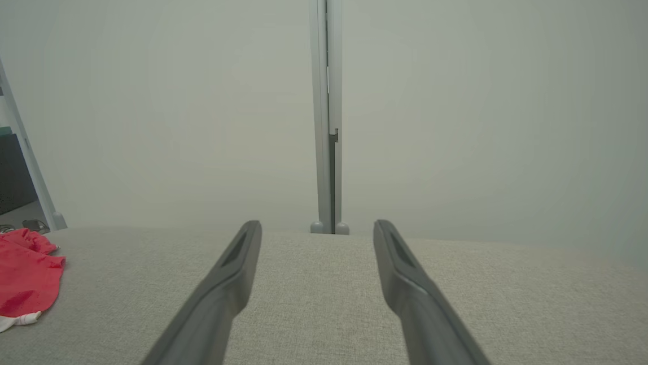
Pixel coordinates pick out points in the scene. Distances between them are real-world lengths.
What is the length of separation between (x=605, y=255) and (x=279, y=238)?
0.48 m

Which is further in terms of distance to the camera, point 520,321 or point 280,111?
point 280,111

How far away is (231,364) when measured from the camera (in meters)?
0.21

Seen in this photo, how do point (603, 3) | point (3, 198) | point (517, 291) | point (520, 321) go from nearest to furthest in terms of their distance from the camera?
point (520, 321), point (517, 291), point (603, 3), point (3, 198)

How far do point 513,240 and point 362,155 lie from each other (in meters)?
0.45

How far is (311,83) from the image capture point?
2.268ft

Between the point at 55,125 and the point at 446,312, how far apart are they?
117.1cm

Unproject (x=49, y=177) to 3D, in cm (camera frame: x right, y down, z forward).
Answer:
(-93.6, -1.9, 88.6)

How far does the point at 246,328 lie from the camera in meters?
0.25

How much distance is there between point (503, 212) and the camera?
0.71m

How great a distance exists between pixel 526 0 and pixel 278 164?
2.115 ft

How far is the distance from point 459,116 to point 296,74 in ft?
1.30

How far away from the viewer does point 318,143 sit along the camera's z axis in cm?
73.2

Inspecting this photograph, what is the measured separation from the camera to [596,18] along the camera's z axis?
0.57 meters

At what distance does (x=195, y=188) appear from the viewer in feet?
2.70

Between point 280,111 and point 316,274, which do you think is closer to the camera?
point 316,274

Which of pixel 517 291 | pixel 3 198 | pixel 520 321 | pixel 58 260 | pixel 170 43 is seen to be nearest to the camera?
pixel 520 321

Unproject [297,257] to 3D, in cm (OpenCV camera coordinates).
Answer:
(-3.7, 10.4, 37.9)

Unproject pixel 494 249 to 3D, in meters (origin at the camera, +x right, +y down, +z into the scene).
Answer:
(0.254, 0.100, 0.418)

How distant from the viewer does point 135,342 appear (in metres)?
0.24

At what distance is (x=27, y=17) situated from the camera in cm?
73.1

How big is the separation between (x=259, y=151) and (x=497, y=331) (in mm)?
650

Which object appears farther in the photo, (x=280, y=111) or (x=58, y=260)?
(x=280, y=111)
